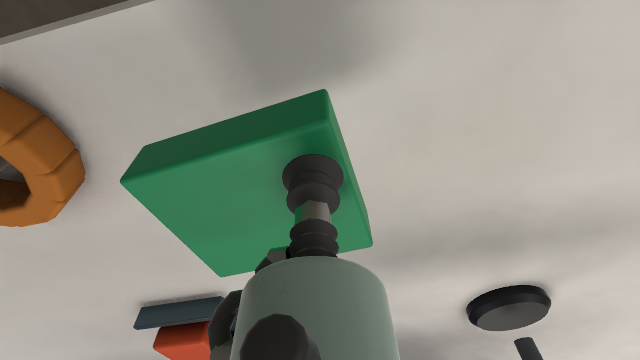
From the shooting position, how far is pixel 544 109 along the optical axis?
223 millimetres

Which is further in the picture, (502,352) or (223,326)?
(502,352)

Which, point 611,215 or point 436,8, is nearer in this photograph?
point 436,8

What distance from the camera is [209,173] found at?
0.12 metres

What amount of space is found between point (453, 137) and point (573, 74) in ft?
0.28

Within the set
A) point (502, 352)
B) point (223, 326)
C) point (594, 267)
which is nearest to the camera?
point (223, 326)

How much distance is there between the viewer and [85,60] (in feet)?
0.63

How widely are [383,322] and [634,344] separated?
0.81 metres

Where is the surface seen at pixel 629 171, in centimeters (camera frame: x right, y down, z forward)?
(27.6, -0.8, 26.7)

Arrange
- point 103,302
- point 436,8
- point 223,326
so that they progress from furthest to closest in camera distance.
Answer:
point 103,302 → point 436,8 → point 223,326

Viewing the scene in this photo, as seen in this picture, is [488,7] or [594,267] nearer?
[488,7]

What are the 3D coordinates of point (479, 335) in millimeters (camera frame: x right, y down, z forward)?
(274, 267, 514)

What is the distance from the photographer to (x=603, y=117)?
229 millimetres

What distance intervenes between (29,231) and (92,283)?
0.339ft

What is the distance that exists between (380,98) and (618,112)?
18.3 cm

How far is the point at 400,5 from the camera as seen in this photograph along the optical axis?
17.4cm

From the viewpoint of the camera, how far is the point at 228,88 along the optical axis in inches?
8.10

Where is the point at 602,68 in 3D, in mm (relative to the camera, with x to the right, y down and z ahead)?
(192, -76, 203)

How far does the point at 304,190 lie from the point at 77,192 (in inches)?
10.46

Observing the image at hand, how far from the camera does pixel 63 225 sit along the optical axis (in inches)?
11.66

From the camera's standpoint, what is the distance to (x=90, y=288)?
377mm

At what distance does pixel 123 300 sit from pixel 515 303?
51.9cm

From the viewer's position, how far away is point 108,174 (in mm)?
254
